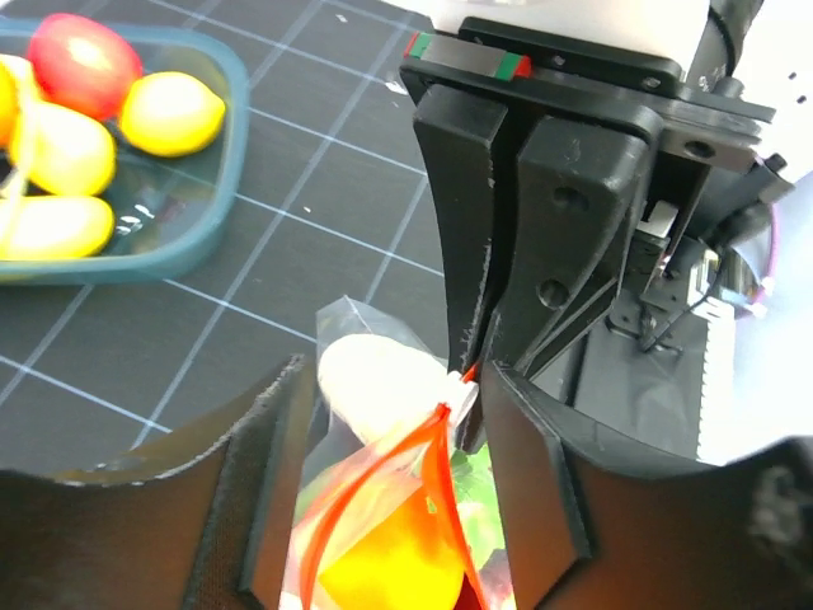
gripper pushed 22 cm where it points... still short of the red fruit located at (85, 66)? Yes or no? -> yes
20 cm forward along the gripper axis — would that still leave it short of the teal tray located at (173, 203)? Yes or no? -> yes
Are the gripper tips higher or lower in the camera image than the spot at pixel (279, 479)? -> higher
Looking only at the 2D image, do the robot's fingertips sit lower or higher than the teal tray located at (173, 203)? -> lower
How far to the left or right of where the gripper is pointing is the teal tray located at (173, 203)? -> left: 21.0 cm
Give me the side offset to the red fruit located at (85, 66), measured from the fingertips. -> left: 25.0 cm
